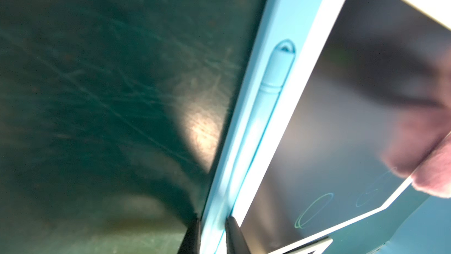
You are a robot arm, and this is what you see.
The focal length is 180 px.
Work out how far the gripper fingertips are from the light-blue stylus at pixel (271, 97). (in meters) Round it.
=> It measures 0.06 meters.
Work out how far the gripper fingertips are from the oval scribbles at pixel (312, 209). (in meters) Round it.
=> It measures 0.09 meters.
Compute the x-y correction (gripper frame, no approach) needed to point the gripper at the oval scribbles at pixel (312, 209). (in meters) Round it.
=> Move the gripper 0.07 meters to the right and 0.04 meters down.
